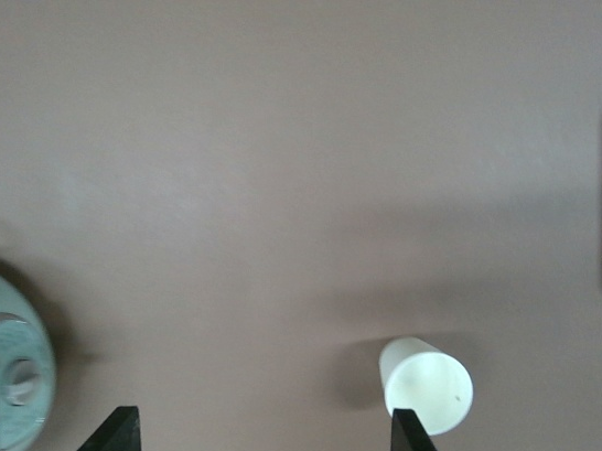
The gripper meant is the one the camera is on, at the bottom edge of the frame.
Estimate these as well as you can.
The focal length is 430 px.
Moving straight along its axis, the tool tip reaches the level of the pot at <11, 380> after 0.202 meters.
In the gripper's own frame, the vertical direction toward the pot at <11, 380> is down.
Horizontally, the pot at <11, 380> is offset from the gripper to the left.
